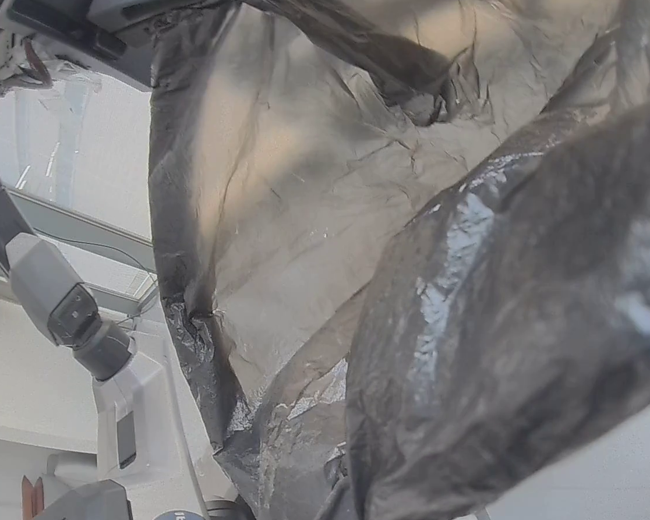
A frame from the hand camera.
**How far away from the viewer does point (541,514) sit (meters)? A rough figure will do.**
It's 0.25 meters away.

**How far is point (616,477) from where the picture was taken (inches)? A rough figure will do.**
Roughly 8 inches.

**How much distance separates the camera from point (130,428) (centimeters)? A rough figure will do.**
Its depth is about 33 centimeters.

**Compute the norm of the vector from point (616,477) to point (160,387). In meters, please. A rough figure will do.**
~0.65 meters

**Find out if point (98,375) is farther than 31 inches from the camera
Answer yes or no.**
No

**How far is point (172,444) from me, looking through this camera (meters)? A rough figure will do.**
Its depth is about 0.30 meters.

